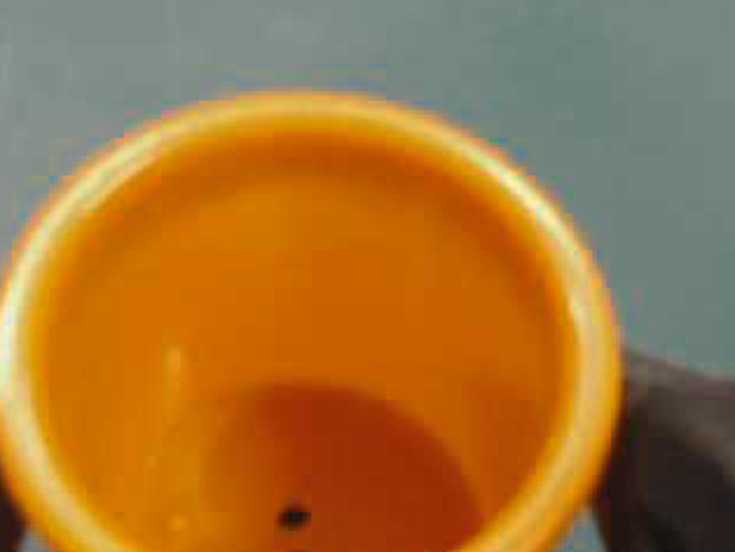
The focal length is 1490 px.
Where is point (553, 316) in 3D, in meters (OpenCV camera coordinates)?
(0.018, 0.004, 0.147)

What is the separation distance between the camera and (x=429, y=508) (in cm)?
18.6

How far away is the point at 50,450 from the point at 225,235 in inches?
1.54

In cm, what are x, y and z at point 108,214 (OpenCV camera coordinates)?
(-2.6, -0.6, 15.1)

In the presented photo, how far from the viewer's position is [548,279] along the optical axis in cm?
14.8

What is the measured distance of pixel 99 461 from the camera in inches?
6.26

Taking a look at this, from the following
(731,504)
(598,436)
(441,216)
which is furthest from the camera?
(441,216)

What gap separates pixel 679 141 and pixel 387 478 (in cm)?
7.8

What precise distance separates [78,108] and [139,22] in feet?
0.064

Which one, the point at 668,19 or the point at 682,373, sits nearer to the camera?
the point at 682,373

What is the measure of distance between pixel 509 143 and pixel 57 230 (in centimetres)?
10.1

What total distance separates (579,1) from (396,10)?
3.0 cm

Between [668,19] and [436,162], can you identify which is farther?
[668,19]

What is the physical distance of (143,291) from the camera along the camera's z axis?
0.163 m

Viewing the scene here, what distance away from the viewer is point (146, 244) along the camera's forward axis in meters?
0.159

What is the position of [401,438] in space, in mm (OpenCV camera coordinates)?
(4, 21, 189)

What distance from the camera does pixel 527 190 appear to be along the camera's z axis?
151 mm

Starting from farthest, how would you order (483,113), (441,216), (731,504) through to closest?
(483,113) → (441,216) → (731,504)

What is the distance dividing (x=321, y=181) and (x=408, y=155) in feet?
0.038

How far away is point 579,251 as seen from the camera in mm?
148

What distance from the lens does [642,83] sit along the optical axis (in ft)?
0.778

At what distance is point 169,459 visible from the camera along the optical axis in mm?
181

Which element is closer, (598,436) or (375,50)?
(598,436)
